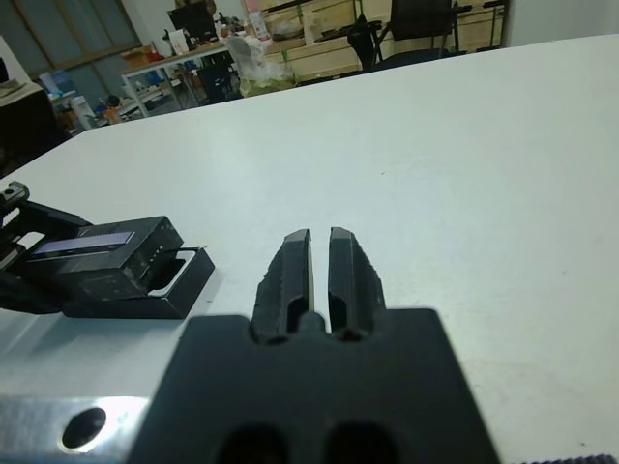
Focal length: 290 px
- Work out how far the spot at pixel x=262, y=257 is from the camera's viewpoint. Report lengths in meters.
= 0.217
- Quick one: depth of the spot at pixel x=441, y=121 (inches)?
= 13.0
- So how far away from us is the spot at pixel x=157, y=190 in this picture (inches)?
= 14.2
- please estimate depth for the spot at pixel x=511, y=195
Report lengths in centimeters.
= 20.9
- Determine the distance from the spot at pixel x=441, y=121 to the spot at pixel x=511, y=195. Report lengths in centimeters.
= 16.3
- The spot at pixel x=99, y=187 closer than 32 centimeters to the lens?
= nope
